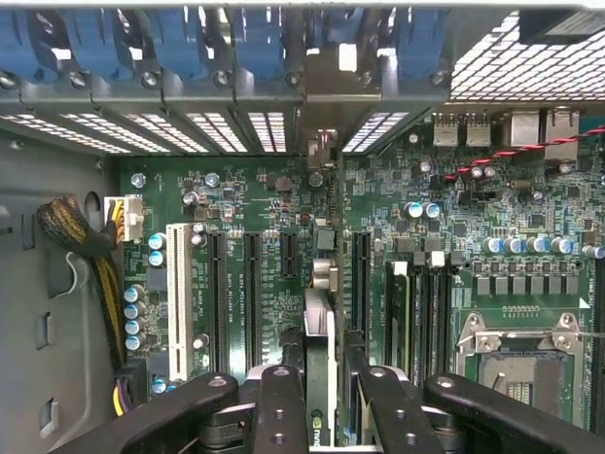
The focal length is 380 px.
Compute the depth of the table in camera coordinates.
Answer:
I can't see the table here.
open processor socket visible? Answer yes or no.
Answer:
Yes.
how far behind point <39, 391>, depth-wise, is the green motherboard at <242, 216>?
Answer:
6.1 cm.
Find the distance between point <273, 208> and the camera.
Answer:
21.9 cm.
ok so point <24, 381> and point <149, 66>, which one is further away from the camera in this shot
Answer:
Point <24, 381>.
